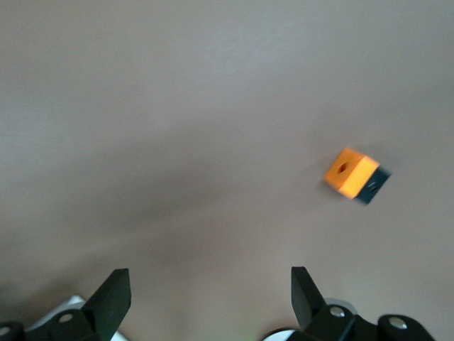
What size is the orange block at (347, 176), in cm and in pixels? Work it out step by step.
Actual size ~ 7.8 cm
Edges: (337, 191), (363, 154)
Apparent size = sqrt((363 - 337)**2 + (191 - 154)**2) = 45 px
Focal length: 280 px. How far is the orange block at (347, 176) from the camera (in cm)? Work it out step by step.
Distance = focal length * actual size / apparent size = 280 * 7.8 / 45 = 48.5 cm
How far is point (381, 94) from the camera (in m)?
0.515
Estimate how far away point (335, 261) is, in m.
0.615
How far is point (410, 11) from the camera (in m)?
0.477
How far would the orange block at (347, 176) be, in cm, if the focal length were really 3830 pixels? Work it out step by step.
Distance = focal length * actual size / apparent size = 3830 * 7.8 / 45 = 663.9 cm
